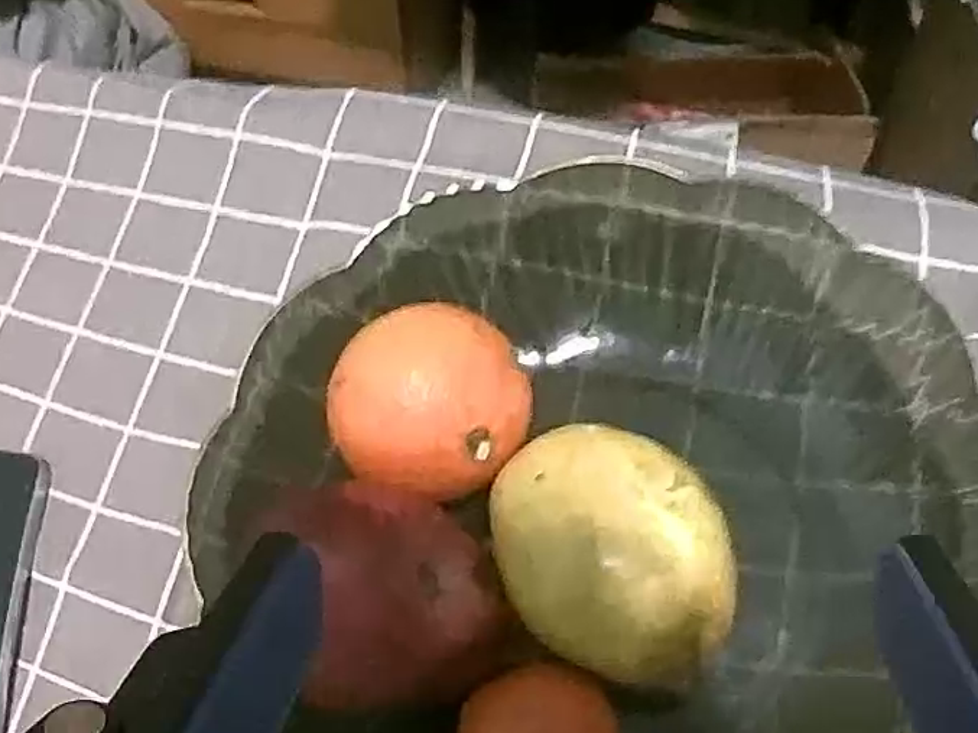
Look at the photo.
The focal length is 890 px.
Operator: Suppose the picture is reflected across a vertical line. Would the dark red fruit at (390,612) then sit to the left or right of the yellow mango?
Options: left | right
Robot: right
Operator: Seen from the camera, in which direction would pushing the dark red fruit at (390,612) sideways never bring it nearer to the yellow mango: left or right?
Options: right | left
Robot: left
